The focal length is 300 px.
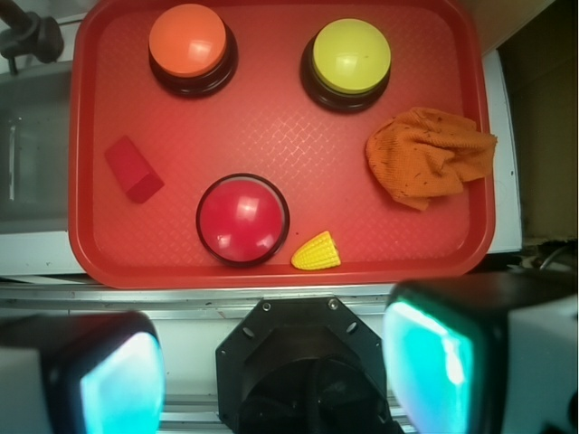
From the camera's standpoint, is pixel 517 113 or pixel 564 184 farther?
pixel 517 113

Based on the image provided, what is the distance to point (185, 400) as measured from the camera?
0.284 meters

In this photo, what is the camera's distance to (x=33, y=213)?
0.967 feet

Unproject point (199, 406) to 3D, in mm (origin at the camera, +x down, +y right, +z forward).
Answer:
(181, -74, 282)

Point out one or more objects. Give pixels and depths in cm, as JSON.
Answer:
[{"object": "red tray", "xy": [272, 271], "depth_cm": 27.9}]

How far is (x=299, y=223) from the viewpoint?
0.944ft

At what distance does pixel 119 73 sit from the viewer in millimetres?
291

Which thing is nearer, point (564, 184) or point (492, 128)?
point (564, 184)

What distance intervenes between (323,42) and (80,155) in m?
0.251

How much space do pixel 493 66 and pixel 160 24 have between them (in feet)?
1.131

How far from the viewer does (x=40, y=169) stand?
296 millimetres

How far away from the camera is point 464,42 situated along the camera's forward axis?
289mm

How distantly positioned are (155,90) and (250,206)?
15.6 centimetres

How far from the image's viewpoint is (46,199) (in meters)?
0.295

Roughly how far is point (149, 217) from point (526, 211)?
38.4cm

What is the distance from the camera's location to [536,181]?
0.922 ft

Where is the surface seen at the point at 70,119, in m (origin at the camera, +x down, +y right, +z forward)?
(-0.099, -0.199, 0.277)
